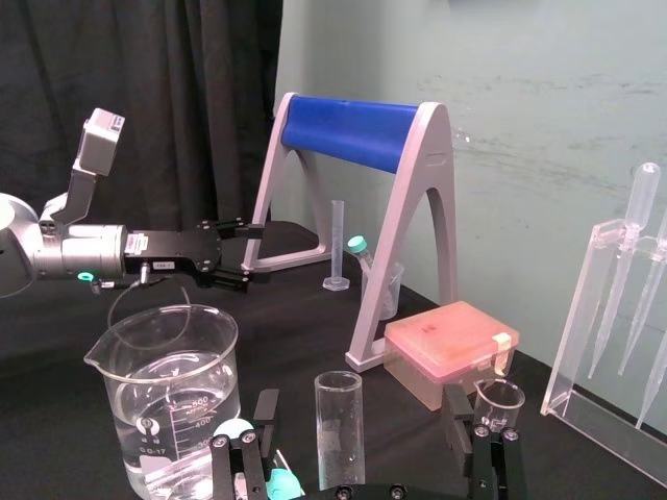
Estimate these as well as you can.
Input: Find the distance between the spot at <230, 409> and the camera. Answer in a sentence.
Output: The spot at <230, 409> sits about 29.5 centimetres away.
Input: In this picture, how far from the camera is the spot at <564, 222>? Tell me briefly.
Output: 67.5 centimetres from the camera.
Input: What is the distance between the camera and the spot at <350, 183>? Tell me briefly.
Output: About 119.6 centimetres.
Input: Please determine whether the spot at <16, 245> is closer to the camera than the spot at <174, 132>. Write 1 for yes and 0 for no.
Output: 1
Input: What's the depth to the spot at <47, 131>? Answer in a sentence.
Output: The depth is 105.8 centimetres.
